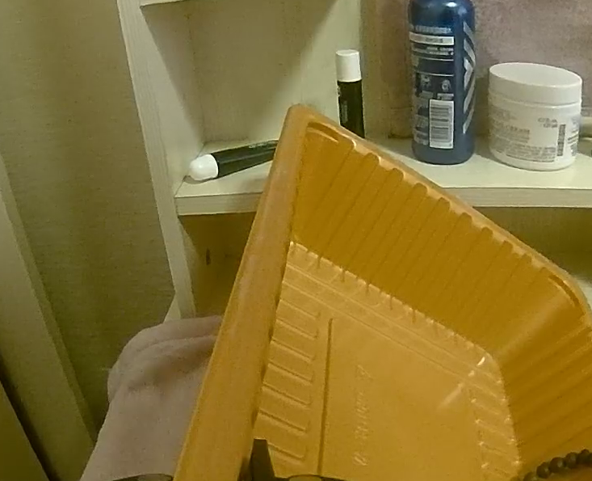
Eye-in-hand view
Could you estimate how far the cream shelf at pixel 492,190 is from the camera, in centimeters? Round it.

~35cm

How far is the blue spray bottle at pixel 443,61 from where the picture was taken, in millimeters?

~344mm

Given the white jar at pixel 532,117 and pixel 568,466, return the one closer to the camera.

pixel 568,466

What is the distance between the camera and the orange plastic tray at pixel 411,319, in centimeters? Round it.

~33cm

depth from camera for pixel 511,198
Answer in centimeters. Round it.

~35cm

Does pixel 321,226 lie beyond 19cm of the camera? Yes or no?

yes

